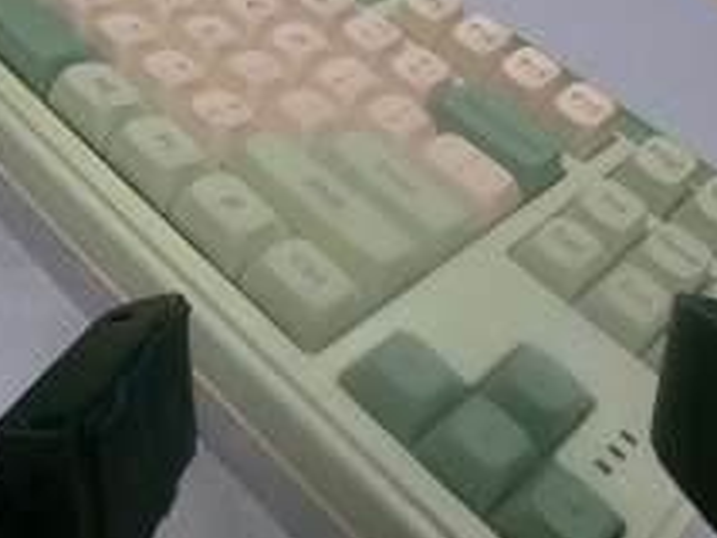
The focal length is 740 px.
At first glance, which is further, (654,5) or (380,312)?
(654,5)

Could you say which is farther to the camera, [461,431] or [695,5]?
[695,5]

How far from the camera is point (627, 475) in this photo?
14.0 centimetres

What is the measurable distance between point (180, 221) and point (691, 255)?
119 millimetres

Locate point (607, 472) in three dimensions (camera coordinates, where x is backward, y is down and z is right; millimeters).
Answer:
(-139, 39, 48)

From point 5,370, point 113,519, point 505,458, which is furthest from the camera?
point 5,370

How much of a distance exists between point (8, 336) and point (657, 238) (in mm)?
149

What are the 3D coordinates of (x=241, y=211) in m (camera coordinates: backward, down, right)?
(-0.157, -0.012, -0.025)

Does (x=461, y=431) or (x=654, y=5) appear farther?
(x=654, y=5)

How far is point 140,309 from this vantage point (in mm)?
94

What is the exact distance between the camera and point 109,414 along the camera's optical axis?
0.234ft

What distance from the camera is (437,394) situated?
0.14 metres

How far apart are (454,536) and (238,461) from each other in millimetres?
49

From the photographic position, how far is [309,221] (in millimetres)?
162

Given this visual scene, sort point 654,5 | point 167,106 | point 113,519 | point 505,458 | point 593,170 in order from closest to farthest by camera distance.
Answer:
point 113,519
point 505,458
point 167,106
point 593,170
point 654,5

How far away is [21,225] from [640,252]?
0.15 m

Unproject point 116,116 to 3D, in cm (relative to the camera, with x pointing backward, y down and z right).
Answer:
(-17.1, -3.5, -5.5)

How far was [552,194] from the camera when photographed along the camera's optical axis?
7.56 inches

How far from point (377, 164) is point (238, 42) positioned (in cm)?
5.6

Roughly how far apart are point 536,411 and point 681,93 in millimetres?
226

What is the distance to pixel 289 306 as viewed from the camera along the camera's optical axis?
5.79 inches

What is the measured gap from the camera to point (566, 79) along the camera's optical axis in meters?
0.22

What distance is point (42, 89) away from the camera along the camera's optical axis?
18.0 centimetres
